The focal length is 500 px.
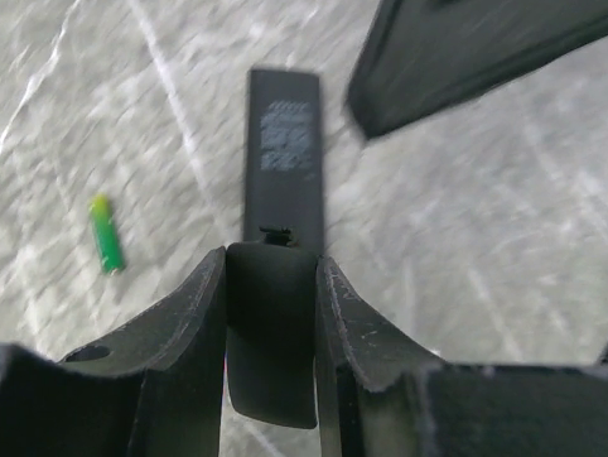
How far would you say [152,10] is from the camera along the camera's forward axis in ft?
1.055

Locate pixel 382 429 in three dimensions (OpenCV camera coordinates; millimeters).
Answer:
(8, 20, 50)

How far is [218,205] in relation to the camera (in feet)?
0.927

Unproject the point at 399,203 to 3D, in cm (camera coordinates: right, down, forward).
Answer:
(5.8, -1.5, 30.1)

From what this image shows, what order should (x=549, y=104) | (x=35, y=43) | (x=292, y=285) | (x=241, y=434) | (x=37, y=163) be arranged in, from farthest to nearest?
(x=549, y=104), (x=35, y=43), (x=37, y=163), (x=241, y=434), (x=292, y=285)

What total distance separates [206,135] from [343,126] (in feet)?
0.285

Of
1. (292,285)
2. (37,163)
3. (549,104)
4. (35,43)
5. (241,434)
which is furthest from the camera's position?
(549,104)

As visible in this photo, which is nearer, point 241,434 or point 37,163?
point 241,434

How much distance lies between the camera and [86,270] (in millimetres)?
259

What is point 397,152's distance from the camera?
31.4 cm

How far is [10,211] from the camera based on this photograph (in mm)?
262

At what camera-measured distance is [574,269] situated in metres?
0.306

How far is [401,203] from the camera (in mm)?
302

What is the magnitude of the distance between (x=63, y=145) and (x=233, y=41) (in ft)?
0.419

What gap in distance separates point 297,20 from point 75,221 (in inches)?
7.80

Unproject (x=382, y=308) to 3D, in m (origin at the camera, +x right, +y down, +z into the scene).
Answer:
(0.044, 0.044, 0.278)

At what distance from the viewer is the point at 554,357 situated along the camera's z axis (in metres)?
0.284

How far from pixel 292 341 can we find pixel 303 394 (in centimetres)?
1.8

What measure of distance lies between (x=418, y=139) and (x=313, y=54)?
0.298 ft

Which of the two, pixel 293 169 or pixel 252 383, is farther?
pixel 293 169

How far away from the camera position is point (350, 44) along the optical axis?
0.338 metres

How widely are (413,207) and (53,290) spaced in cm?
20.7

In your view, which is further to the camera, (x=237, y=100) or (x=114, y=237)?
(x=237, y=100)
